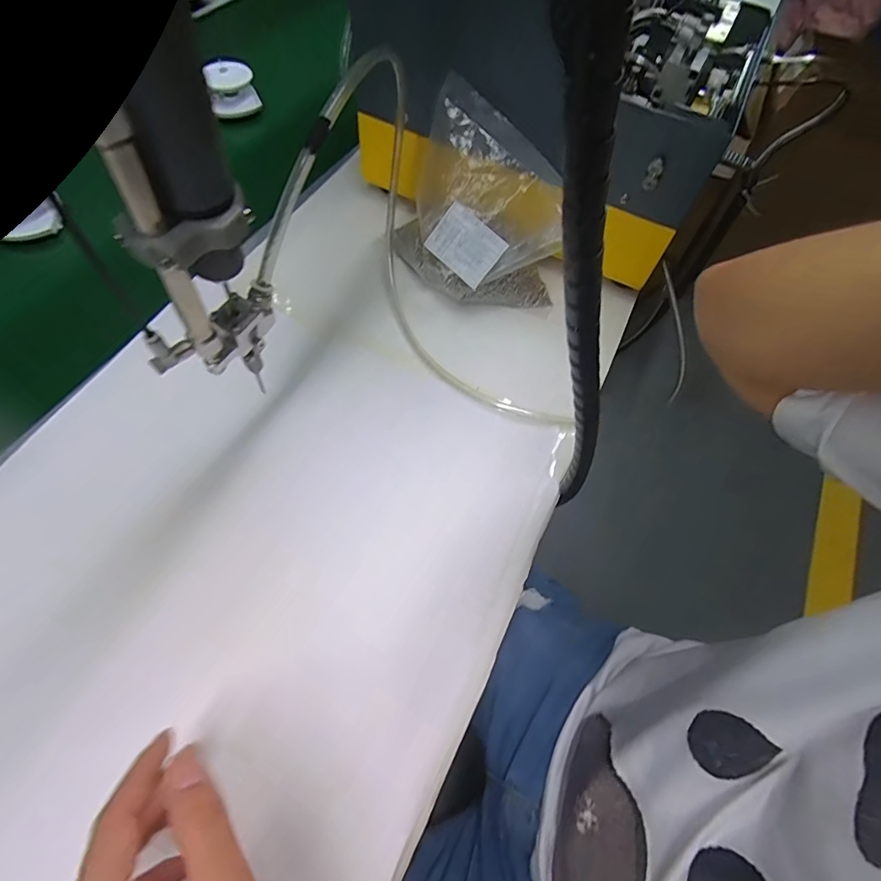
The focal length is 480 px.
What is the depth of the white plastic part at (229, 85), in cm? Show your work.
Endpoints: (222, 58), (240, 119)
True span ≈ 8.7 cm
Span in pixels = sqrt((240 - 222)^2 + (119 - 58)^2) = 64 px
Distance = focal length * true span / span in pixels = 480 * 8.7 / 64 = 65.2 cm
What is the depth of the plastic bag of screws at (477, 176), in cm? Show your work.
Endpoints: (459, 75), (459, 303)
True span ≈ 22.0 cm
Span in pixels = 303 - 75 = 228 px
Distance = focal length * true span / span in pixels = 480 * 22.0 / 228 = 46.3 cm
